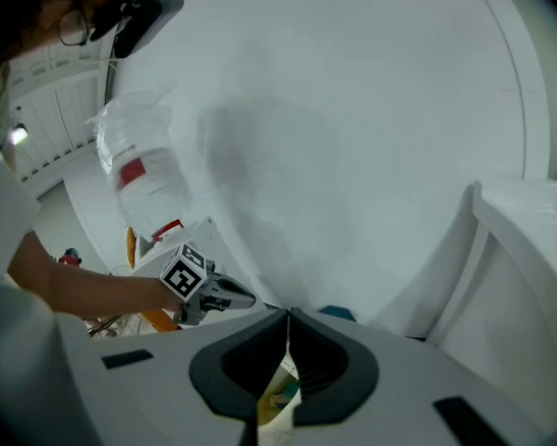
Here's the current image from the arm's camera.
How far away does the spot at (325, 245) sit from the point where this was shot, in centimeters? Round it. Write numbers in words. forty-nine centimetres
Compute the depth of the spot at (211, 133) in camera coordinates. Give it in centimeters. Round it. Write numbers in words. fifty-three centimetres
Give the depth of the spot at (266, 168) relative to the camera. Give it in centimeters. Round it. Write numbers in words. forty-seven centimetres
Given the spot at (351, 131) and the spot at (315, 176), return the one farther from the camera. the spot at (315, 176)
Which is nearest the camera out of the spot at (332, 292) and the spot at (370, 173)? the spot at (370, 173)
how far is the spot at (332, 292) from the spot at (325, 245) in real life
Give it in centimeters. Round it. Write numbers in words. twenty-five centimetres
